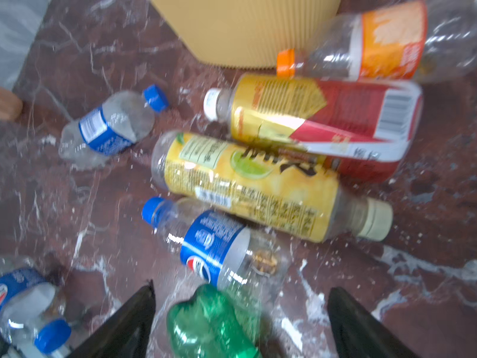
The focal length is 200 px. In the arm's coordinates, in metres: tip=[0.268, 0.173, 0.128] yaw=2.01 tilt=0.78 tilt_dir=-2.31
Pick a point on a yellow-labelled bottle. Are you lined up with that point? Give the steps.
Yellow-labelled bottle: at (291, 195)
Spot straight below the gripper: (266, 271)
Error right in the picture ≈ 0.023 m
Error up in the picture ≈ 0.053 m
Picture right, in the arm's axes = (cos(yaw), sin(yaw)) = (cos(2.01), sin(2.01)) = (-0.425, 0.905)
Picture up, in the arm's axes = (-sin(yaw), cos(yaw)) = (-0.905, -0.425)
Move = error right × picture right + error up × picture up = 0.023 × (-0.425, 0.905) + 0.053 × (-0.905, -0.425) = (-0.058, -0.002) m
New position = tip + move = (0.268, 0.173) + (-0.058, -0.002) = (0.210, 0.171) m
Distance to move = √((-0.058)² + (-0.002)²) = 0.058 m
Lined up (within 0.02 m)? 0.058 ≥ 0.02, so no
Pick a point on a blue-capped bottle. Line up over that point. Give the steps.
Blue-capped bottle: at (119, 122)
Spot straight below the gripper: (266, 271)
Error right in the picture ≈ -0.184 m
Error up in the picture ≈ 0.155 m
Picture right, in the arm's axes = (cos(yaw), sin(yaw)) = (cos(2.01), sin(2.01)) = (-0.425, 0.905)
Picture up, in the arm's axes = (-sin(yaw), cos(yaw)) = (-0.905, -0.425)
Move = error right × picture right + error up × picture up = -0.184 × (-0.425, 0.905) + 0.155 × (-0.905, -0.425) = (-0.062, -0.232) m
New position = tip + move = (0.268, 0.173) + (-0.062, -0.232) = (0.206, -0.059) m
Distance to move = √((-0.062)² + (-0.232)²) = 0.240 m
Lined up already (within 0.02 m)? 0.240 ≥ 0.02, so no
